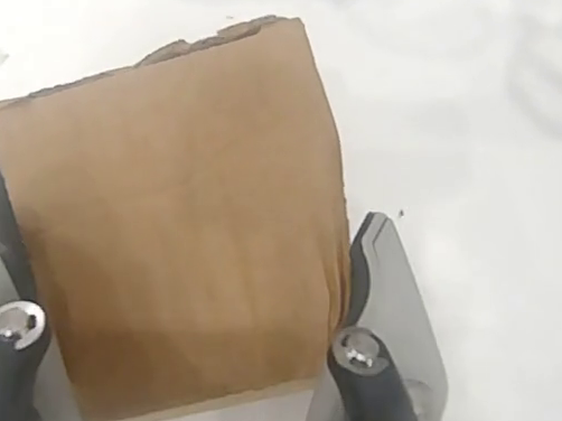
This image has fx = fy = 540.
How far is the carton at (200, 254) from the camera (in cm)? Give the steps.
True size: about 7.8 cm
Endpoints: (141, 61), (244, 397)
Apparent size = sqrt((244 - 141)^2 + (397 - 61)^2) = 351 px
Distance from the camera = focal length * true size / apparent size = 540 * 7.8 / 351 = 12.0 cm
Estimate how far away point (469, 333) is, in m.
0.182
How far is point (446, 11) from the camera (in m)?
0.220
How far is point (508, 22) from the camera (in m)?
0.214
